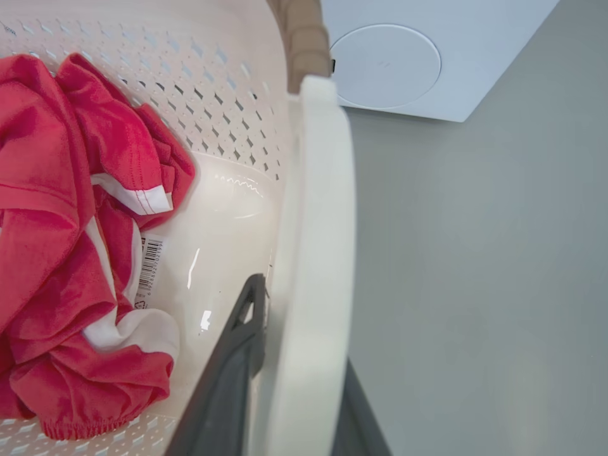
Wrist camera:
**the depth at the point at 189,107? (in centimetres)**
15.7 centimetres

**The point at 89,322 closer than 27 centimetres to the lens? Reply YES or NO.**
YES

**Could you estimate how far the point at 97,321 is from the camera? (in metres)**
0.132 metres

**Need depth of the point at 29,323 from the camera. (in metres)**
0.125 metres

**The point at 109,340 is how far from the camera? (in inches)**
5.2 inches

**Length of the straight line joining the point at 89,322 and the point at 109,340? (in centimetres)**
1.2 centimetres

